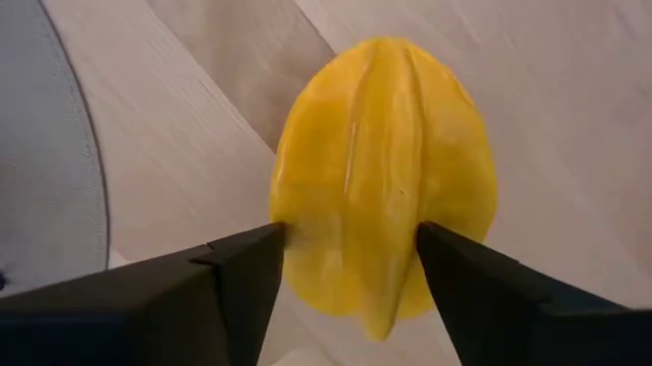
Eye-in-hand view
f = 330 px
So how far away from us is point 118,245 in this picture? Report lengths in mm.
Maybe 160 mm.

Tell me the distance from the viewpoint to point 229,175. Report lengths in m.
0.149 m from the camera.

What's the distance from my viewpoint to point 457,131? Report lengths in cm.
I'd say 10.0 cm.

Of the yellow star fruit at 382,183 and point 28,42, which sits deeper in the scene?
Point 28,42 is the more distant one.

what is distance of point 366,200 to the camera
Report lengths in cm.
Approximately 10.1 cm.

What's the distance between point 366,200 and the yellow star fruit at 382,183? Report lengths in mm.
That's roughly 7 mm.

